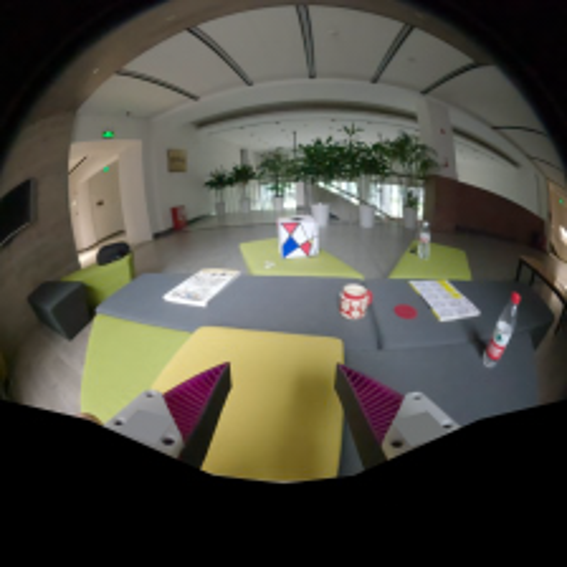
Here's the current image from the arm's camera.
> Estimate the camera's range to the surface at <221, 155>. Report lengths in feet. Digits only.
21.9
> Please determine whether the small cup is closer to the camera than the surface at <234, 173>. (yes/no)
yes
> Give a pixel on any box, and its distance along the optical axis in feet.
<299, 241>, 4.1 feet
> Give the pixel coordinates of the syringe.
not in this picture
